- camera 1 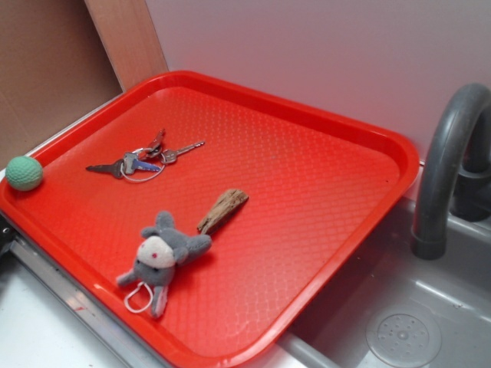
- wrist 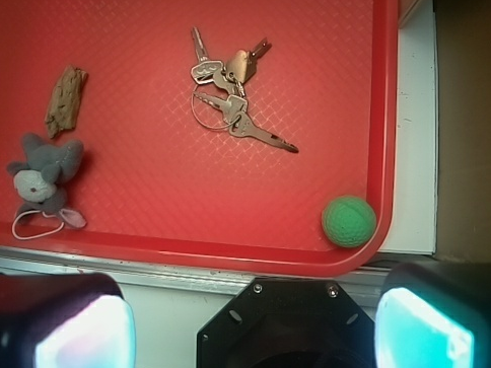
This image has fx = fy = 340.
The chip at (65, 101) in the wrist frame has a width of 0.027 metres.
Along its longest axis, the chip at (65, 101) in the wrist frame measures 0.065 metres.
